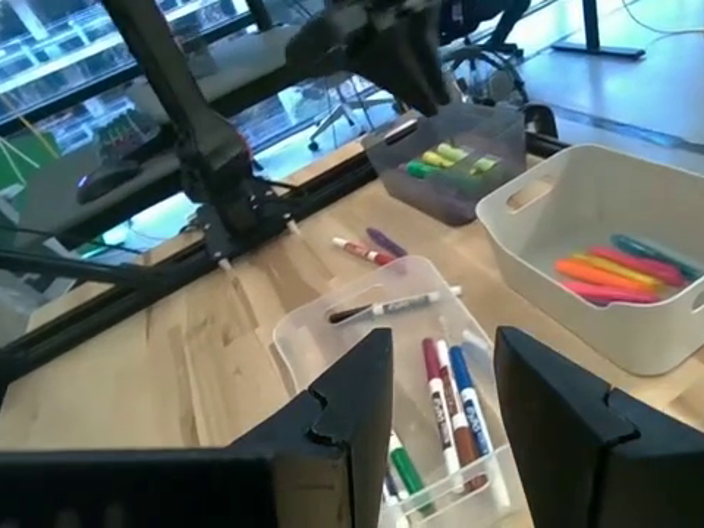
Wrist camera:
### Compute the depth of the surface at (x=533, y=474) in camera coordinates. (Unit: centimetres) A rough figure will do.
8

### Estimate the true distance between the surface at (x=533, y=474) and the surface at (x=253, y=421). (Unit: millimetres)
389

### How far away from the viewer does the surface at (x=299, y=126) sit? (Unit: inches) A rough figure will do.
142

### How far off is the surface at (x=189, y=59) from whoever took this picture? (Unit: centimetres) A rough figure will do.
111

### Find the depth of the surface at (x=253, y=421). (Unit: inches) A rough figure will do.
17

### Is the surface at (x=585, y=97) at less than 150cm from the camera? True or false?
false

